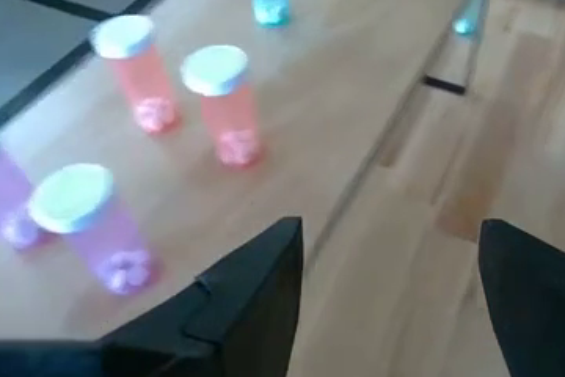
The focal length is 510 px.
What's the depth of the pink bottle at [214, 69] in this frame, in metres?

Around 0.222 metres.

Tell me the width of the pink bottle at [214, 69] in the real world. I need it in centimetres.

Around 2.4 centimetres.

